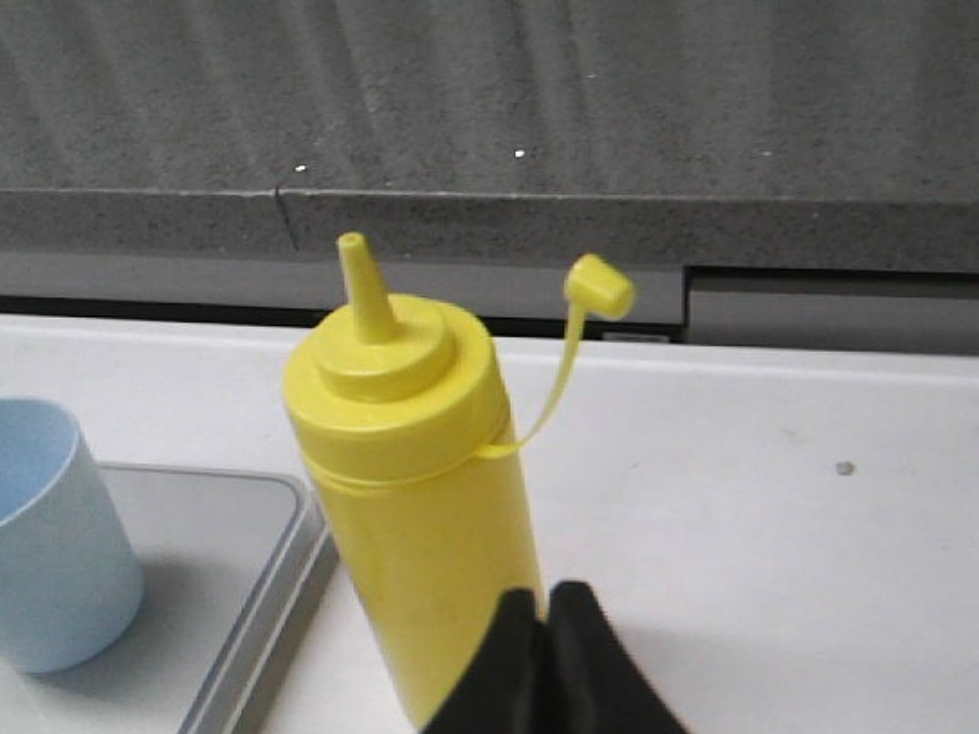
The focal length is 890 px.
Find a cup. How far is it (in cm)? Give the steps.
Pixel: (58, 587)
Edges: (58, 406), (58, 669)
Span in the image = 669 - 406 = 263 px
Actual span ≈ 9.8 cm
Distance from the camera = focal length · actual span / span in the image = 890 · 9.8 / 263 = 33.2 cm
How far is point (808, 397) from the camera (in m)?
0.46
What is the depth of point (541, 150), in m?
0.50
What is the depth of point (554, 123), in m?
0.53
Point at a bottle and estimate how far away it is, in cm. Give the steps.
Pixel: (395, 392)
Edges: (321, 500), (513, 436)
Span in the image = √((513 - 321)² + (500 - 436)²) = 202 px
Actual span ≈ 5.7 cm
Distance from the camera = focal length · actual span / span in the image = 890 · 5.7 / 202 = 25.1 cm
